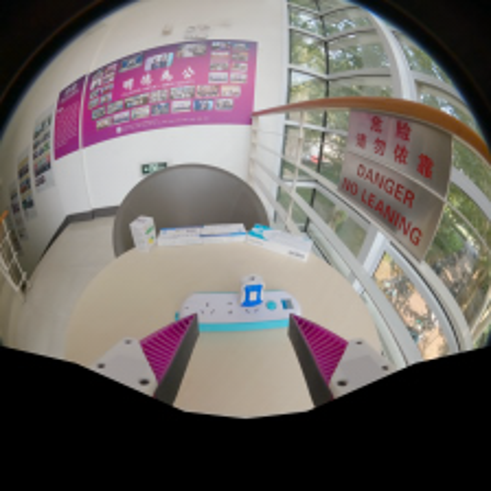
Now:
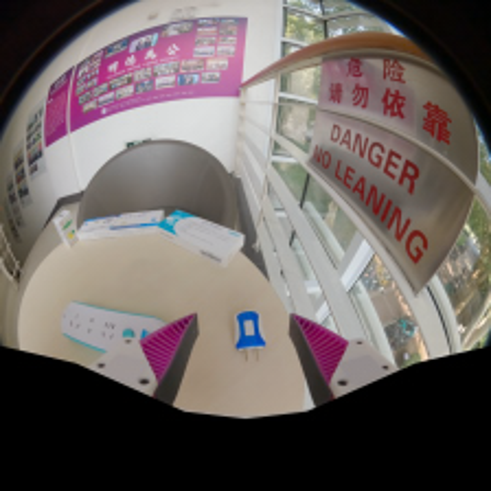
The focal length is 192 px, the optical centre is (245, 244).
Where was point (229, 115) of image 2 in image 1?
[241, 142]
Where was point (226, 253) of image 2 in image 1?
[306, 252]
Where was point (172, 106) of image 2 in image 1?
[187, 131]
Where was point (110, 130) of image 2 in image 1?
[125, 150]
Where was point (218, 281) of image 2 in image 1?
[305, 269]
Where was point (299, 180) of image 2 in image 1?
hidden
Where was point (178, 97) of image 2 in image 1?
[194, 122]
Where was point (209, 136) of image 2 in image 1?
[223, 162]
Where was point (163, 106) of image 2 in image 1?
[179, 130]
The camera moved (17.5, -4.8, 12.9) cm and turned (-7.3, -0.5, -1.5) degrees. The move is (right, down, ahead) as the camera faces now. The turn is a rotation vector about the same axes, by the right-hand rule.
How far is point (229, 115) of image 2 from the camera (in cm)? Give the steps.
Match in image 1: (241, 142)
Lens distortion: too large to triangulate
Estimated depth ≈ 165.5 cm
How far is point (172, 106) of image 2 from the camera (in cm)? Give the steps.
Match in image 1: (187, 131)
Lens distortion: too large to triangulate
Estimated depth ≈ 148.0 cm
